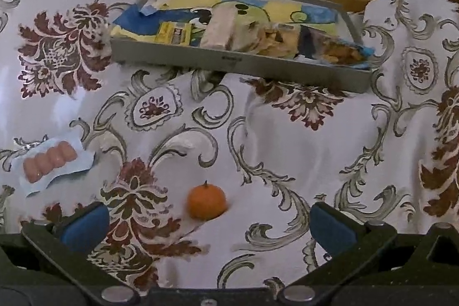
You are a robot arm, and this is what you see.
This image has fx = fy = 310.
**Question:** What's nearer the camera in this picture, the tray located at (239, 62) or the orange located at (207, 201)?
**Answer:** Going with the orange.

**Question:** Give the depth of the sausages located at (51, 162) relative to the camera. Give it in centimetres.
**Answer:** 30.6 cm from the camera.

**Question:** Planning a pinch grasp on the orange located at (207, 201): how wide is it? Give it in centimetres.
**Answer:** Somewhere near 3.9 cm.

